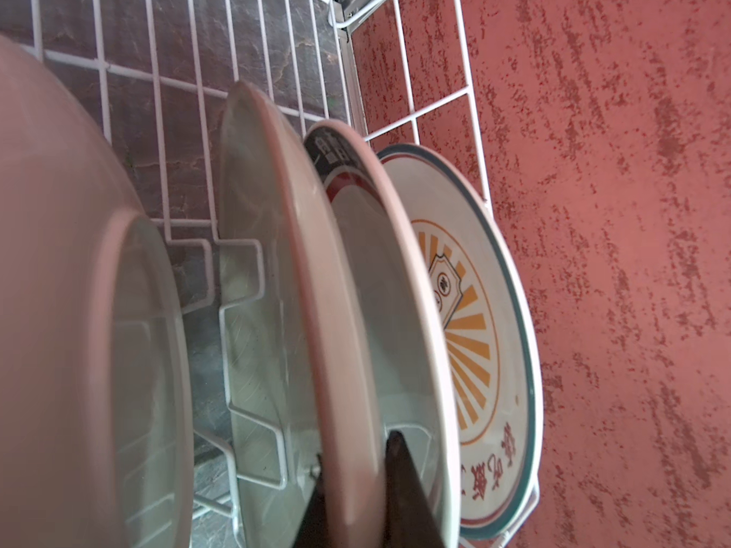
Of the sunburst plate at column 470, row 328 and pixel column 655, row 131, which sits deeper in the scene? pixel column 655, row 131
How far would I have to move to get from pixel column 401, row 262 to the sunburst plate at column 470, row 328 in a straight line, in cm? 9.7
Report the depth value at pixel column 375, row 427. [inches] 2.8
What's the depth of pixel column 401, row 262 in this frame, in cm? 10.1
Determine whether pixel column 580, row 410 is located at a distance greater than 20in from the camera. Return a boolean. false
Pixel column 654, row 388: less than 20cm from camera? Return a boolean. false
